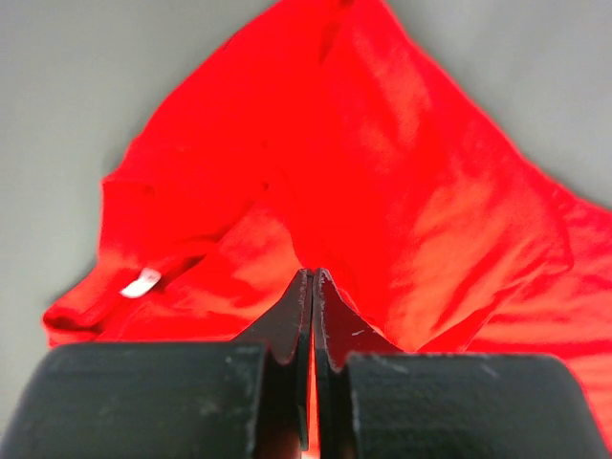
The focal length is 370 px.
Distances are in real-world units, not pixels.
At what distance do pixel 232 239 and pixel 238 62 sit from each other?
0.100 metres

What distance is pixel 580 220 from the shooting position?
21.4cm

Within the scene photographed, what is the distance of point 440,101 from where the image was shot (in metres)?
0.196

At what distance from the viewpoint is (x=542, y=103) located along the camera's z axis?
201 mm

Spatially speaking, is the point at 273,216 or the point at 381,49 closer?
the point at 381,49

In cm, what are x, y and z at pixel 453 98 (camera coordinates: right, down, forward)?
(7.5, -7.0, 19.6)

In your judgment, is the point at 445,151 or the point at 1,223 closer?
the point at 445,151

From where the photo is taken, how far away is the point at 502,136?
20.1 cm

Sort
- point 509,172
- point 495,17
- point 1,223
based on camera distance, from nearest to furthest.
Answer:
point 495,17
point 509,172
point 1,223

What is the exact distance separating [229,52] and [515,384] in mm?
200

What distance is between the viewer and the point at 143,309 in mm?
251

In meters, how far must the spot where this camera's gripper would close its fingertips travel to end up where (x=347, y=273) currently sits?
0.096

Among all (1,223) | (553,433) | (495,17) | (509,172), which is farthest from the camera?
(1,223)

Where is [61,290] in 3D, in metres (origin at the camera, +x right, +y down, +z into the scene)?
(-0.178, 0.043, 0.263)

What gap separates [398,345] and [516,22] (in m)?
0.207

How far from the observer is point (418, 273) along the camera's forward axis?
24.1 cm

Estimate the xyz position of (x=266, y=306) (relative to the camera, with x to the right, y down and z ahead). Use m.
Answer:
(-0.030, 0.051, 0.250)

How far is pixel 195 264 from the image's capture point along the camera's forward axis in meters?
0.240

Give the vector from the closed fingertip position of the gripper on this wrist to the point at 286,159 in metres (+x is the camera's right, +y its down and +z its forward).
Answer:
(-0.015, -0.059, 0.062)

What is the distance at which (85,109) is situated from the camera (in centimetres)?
21.0

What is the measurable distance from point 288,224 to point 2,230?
0.191m

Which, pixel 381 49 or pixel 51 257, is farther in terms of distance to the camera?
pixel 51 257

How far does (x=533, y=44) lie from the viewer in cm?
18.9

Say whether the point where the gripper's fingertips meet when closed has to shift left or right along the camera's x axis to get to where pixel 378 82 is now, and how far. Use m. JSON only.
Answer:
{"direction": "right", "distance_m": 0.034}

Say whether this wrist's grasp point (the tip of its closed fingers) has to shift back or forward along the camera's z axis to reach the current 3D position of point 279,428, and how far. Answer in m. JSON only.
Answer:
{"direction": "back", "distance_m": 0.092}

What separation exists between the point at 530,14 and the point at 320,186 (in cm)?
13.6

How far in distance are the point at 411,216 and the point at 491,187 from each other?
1.85 inches
